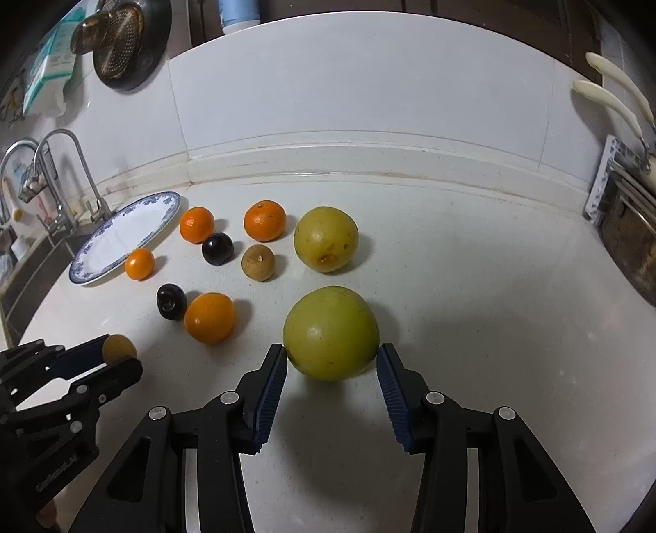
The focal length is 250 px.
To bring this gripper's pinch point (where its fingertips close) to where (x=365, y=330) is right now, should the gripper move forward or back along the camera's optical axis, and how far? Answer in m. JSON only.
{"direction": "back", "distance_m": 0.021}

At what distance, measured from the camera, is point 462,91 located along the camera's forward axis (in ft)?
0.750

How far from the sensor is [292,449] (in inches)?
4.38

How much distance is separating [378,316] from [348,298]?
0.063 metres

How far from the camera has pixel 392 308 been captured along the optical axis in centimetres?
17.4

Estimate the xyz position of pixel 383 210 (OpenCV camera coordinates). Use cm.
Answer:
(5.7, -7.8, 26.6)

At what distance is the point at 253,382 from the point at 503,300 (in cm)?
18.9

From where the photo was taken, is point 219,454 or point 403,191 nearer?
point 219,454

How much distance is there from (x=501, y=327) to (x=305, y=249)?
0.512ft

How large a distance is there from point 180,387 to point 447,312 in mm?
192

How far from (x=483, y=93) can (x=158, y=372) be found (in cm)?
46.2

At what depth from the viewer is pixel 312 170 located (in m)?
0.347

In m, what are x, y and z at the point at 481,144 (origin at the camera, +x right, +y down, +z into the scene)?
(0.216, -0.197, 0.277)

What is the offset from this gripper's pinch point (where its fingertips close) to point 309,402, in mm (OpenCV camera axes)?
(-13, 31, 1)

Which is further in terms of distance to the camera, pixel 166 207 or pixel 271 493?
pixel 166 207

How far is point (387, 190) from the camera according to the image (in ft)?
0.992

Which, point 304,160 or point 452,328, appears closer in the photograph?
point 452,328

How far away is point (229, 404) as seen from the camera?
69mm

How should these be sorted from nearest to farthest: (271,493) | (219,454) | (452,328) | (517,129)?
(219,454)
(271,493)
(452,328)
(517,129)

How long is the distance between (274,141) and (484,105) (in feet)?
1.024

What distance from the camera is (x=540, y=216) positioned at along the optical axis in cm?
26.1

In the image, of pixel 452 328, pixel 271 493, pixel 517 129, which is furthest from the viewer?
pixel 517 129

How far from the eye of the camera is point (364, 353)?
0.352 feet

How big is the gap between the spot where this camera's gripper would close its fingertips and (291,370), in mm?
34

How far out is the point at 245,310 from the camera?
0.180 meters

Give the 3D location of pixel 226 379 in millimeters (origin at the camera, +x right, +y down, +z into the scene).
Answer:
(-66, 61, 141)

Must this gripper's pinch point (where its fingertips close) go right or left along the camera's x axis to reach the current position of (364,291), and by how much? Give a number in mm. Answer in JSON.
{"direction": "right", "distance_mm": 23}
